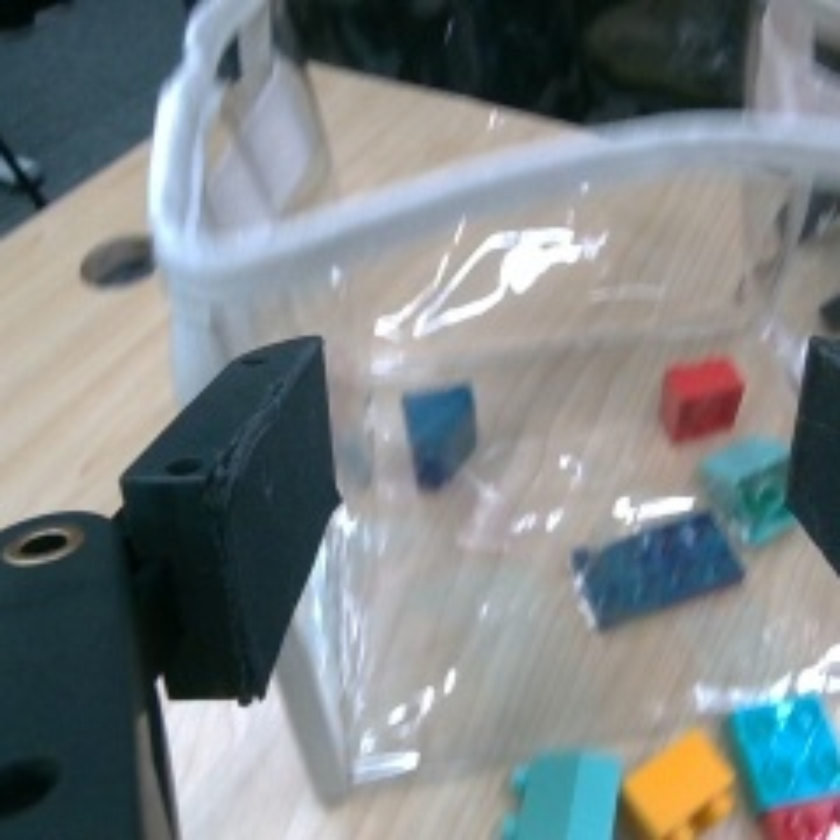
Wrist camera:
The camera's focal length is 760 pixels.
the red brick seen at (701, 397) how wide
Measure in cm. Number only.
3.9
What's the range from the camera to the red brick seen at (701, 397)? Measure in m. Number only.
0.336
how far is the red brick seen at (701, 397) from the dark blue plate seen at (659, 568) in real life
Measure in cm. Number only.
7.9
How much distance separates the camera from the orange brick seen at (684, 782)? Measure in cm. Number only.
23.5
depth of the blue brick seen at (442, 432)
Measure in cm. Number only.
32.3
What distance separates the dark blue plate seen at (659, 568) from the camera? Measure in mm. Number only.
312
